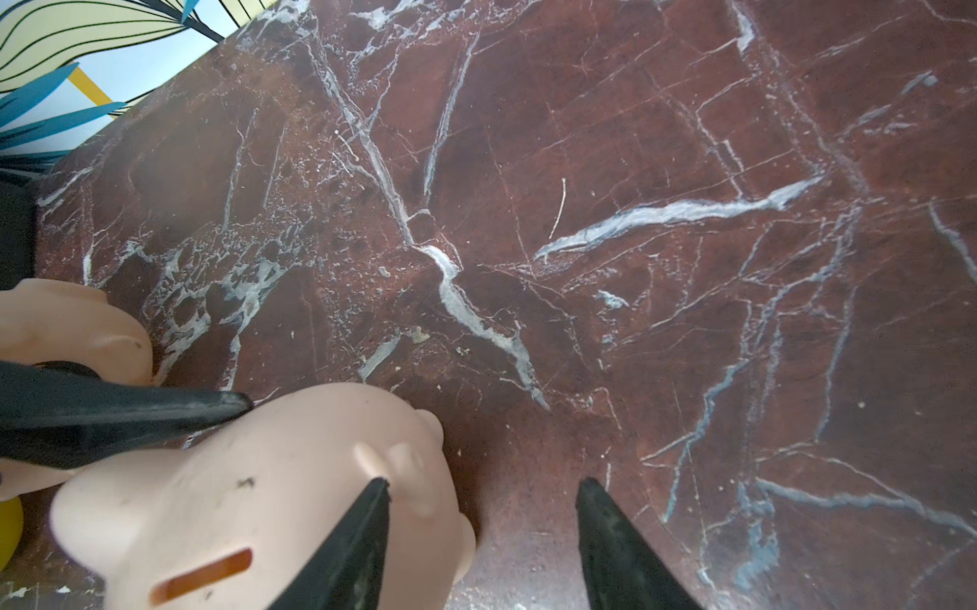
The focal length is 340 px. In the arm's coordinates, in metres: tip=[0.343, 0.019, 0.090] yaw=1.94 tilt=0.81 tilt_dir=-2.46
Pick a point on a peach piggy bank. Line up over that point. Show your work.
Peach piggy bank: at (239, 505)
Going straight down, the gripper lands at: (530, 461)
Gap right in the image ≈ -0.062 m
Gap up in the image ≈ -0.002 m
Image right, in the arm's axes = (cos(yaw), sin(yaw)) = (cos(1.94), sin(1.94)) = (-0.361, 0.933)
Image up, in the arm's axes = (-sin(yaw), cos(yaw)) = (-0.933, -0.361)
Move = gap right × image right + gap up × image up = -0.062 × (-0.361, 0.933) + (-0.002) × (-0.933, -0.361) = (0.024, -0.057) m
Goal = tip + move = (0.343, 0.019) + (0.024, -0.057) = (0.367, -0.038) m
Distance to move = √(0.024² + (-0.057)²) = 0.062 m
Already lined up (within 0.02 m)? 0.062 ≥ 0.02, so no
